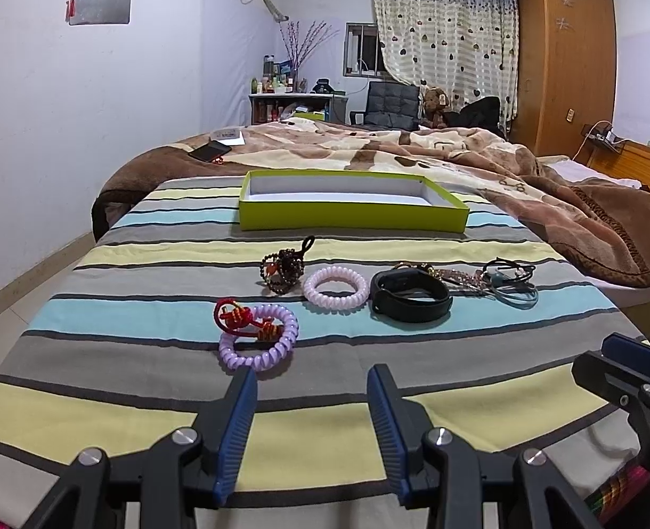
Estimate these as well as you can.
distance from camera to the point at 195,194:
47.2 centimetres
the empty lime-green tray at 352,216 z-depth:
36.6 centimetres
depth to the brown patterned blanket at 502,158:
124.4 centimetres
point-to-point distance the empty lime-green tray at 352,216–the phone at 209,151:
79.2 centimetres
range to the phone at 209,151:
97.0 centimetres
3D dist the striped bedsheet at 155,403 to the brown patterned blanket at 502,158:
150.6 centimetres
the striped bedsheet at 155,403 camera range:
14.9 centimetres
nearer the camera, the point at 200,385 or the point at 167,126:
The point at 200,385
